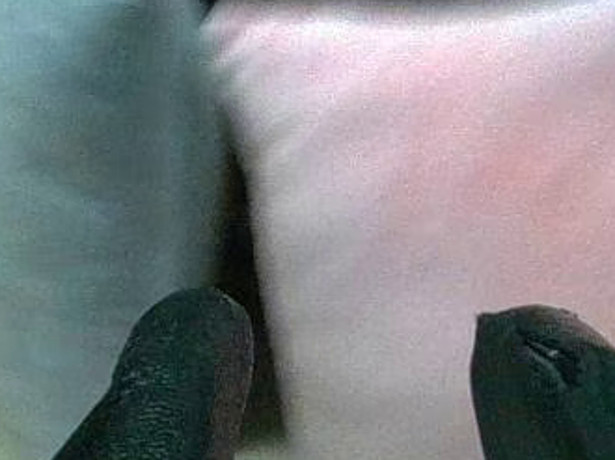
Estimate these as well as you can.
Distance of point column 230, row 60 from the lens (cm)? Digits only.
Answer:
35.6
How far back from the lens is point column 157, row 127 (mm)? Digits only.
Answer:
348
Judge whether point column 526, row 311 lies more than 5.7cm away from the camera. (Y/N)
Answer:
Y
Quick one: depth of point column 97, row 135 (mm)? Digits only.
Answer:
344
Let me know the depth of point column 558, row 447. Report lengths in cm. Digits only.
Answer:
7.1
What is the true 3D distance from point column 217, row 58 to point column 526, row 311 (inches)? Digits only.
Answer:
11.6
